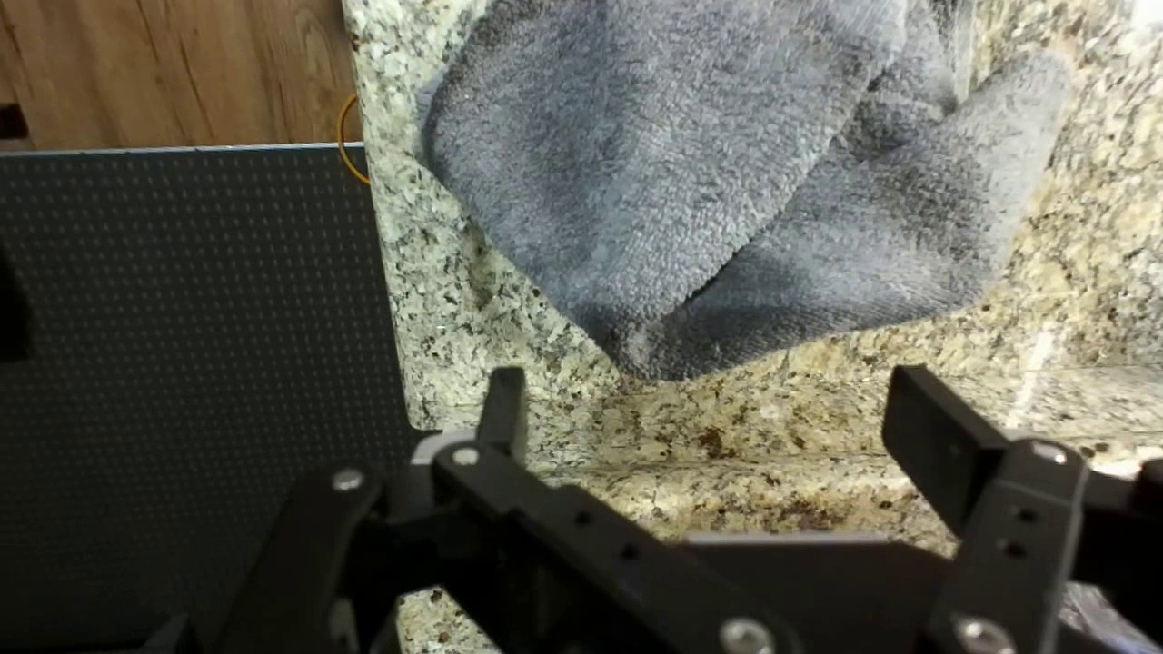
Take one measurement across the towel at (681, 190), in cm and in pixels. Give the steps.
True size ≈ 24.0 cm
Edges: (450, 190), (1032, 190)
Size in the image = 1032 − 450 = 582 px
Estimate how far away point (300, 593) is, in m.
0.08
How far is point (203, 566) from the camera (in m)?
1.60
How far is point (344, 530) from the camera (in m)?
0.10
